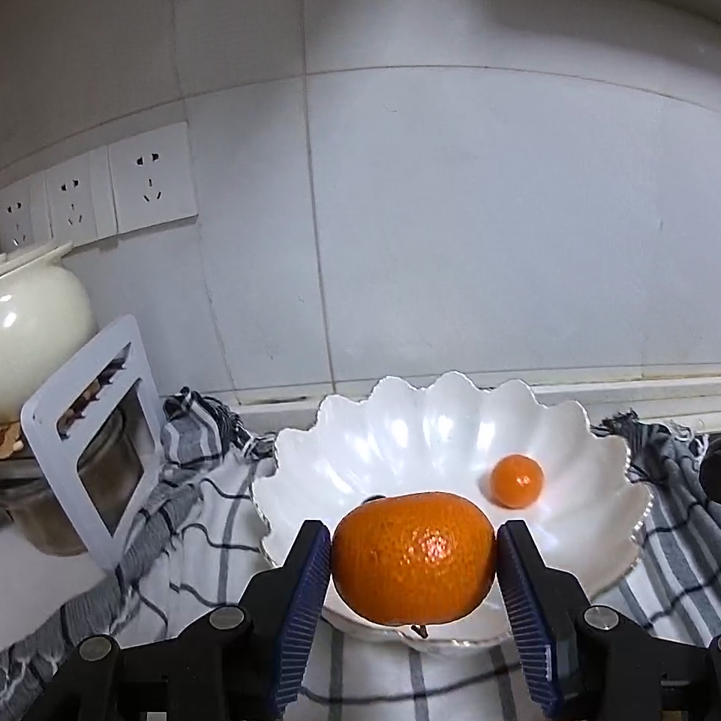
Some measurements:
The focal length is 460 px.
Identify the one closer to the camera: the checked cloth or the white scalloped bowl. the checked cloth
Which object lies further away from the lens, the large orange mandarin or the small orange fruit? the small orange fruit
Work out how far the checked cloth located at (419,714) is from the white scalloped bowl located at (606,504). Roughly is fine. 21cm
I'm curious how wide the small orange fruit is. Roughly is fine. 5cm
